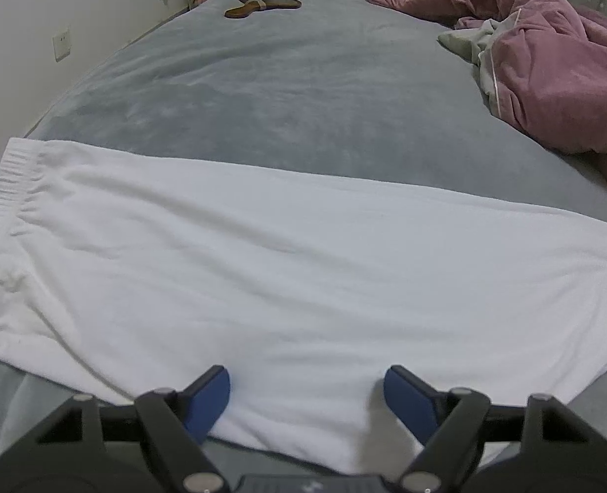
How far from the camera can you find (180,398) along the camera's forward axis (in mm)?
101

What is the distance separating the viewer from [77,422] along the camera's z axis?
0.239 ft

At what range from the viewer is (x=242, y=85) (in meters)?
0.329

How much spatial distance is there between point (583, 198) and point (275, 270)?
1.168 feet

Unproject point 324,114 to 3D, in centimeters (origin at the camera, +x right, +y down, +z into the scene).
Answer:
(1.8, -11.7, 31.0)

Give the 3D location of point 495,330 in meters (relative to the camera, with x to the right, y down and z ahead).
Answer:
(0.107, 0.045, 0.183)

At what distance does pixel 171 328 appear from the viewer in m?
0.155

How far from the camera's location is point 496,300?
0.197m

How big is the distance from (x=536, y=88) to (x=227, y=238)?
0.436 metres

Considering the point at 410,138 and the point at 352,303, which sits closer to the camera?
the point at 352,303

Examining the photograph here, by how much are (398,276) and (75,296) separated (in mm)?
168

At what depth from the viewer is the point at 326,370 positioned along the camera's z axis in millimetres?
156

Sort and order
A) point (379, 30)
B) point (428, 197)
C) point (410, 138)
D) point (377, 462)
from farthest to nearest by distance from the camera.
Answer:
point (379, 30)
point (410, 138)
point (428, 197)
point (377, 462)

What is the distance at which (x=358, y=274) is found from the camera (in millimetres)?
192

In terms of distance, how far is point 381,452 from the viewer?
0.438ft

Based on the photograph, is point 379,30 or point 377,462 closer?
point 377,462

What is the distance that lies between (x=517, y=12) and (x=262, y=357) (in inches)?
27.12

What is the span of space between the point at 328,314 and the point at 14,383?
0.158 metres

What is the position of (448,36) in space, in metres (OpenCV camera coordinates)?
(0.284, -0.433, 0.617)

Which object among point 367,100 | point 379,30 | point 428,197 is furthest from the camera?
point 379,30

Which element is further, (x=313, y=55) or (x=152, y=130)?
(x=313, y=55)

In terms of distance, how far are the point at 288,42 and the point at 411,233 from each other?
361 millimetres

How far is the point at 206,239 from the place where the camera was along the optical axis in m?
0.189
